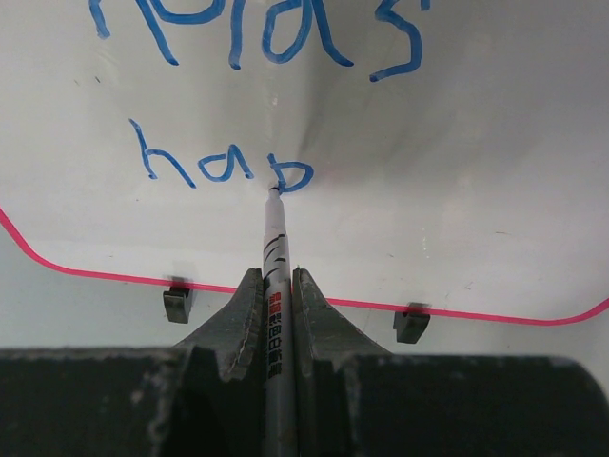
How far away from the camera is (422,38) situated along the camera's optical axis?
0.423ft

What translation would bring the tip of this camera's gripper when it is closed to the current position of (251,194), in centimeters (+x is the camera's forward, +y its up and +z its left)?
(4.0, 3.3, 1.6)

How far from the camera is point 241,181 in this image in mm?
183

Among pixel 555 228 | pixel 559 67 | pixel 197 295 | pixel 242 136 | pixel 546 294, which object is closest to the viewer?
pixel 559 67

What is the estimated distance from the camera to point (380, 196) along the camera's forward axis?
0.185 m

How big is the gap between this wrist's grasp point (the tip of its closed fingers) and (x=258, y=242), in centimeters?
7.2

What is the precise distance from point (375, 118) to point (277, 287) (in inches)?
2.97

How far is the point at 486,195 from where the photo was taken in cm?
18.1

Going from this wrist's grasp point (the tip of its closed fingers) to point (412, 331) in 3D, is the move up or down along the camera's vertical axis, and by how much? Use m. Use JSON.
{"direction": "down", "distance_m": 0.048}

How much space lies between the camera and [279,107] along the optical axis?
15.1 centimetres

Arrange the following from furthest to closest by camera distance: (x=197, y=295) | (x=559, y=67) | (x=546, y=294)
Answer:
(x=197, y=295), (x=546, y=294), (x=559, y=67)

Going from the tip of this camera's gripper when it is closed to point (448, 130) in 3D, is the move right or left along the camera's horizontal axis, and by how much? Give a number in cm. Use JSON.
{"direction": "right", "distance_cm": 6.2}

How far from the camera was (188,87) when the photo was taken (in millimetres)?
146

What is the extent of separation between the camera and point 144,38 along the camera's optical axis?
132 mm

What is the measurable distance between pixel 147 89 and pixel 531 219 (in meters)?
0.174

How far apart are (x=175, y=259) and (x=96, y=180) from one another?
0.222 feet

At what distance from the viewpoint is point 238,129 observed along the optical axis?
16.0 cm

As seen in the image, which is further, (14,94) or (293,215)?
(293,215)

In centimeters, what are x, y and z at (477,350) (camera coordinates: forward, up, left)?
(29.4, -8.6, -12.1)

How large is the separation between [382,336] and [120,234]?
187 millimetres

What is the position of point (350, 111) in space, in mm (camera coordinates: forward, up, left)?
(151, 43, -17)

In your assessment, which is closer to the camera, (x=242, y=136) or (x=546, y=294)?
(x=242, y=136)

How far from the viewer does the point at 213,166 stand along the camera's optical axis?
17.7cm

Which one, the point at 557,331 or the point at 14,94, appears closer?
the point at 14,94

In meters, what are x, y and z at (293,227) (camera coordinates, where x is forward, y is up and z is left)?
(0.207, 0.001, 0.006)

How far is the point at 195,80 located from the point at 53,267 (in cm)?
18.1

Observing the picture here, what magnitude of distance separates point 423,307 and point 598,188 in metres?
0.118
